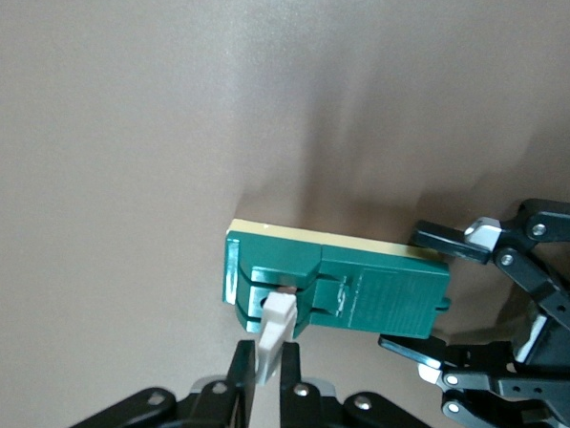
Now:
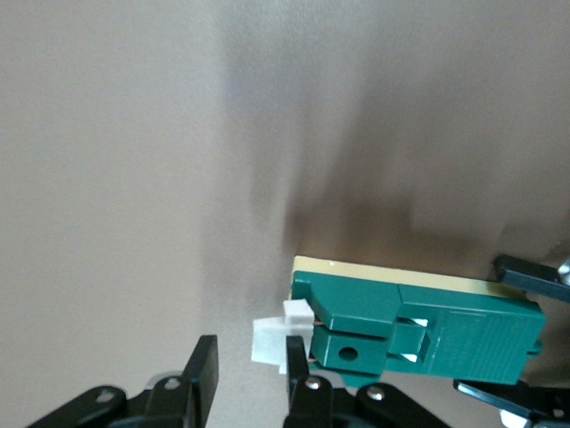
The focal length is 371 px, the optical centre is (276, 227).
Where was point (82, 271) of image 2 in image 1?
[39, 233]
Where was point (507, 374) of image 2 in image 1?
[420, 328]
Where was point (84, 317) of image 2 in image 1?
[42, 277]
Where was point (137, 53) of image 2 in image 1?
[82, 26]
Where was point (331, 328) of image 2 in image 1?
[253, 279]
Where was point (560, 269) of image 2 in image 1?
[466, 231]
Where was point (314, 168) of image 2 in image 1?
[247, 137]
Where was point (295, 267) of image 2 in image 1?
[230, 228]
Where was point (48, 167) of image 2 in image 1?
[4, 132]
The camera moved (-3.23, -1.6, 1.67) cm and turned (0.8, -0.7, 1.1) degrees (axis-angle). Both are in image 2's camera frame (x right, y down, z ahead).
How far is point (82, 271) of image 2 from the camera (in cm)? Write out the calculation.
Match in image 1: (39, 233)
Lens distortion: small
Without the rotation = (39, 233) rotated by (-0.8, 0.7, -1.1) degrees = (45, 243)
Parallax in x = 45 - 82 = -37 px
Pixels from centre = 45 - 276 = -231 px
Depth = (focal length * move right - pixels from centre * move ahead) / parallax = (371 * (-3.23) - (-231) * 1.67) / (-37) = (-1198.33 - (-385.77)) / (-37) = -812.56 / (-37) = 22.0 cm
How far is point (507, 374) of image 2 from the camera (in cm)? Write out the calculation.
Match in image 1: (420, 328)
Lens distortion: small
Without the rotation = (420, 328) rotated by (-0.8, 0.7, -1.1) degrees = (428, 331)
Parallax in x = 428 - 507 = -79 px
Pixels from centre = 428 - 276 = 152 px
Depth = (focal length * move right - pixels from centre * move ahead) / parallax = (371 * (-3.23) - 152 * 1.67) / (-79) = (-1198.33 - 253.84) / (-79) = -1452.17 / (-79) = 18.4 cm
